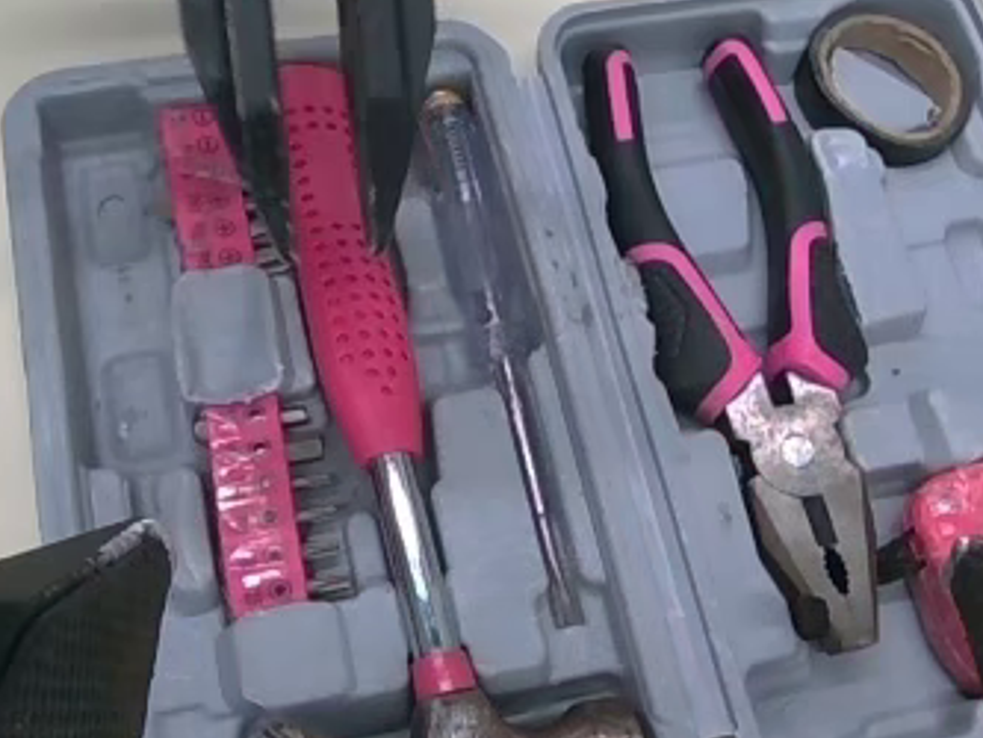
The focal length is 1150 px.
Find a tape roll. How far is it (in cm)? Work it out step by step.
Pixel: (863, 30)
Edges: (809, 47), (966, 122)
Apparent size = sqrt((966 - 809)^2 + (122 - 47)^2) = 174 px
Actual size: about 4.4 cm
Depth = focal length * actual size / apparent size = 1150 * 4.4 / 174 = 29.1 cm
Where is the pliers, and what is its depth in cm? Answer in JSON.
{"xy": [810, 503], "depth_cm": 25.1}
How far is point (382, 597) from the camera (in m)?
0.24
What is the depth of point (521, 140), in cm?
27.1
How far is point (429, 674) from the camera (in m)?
0.23
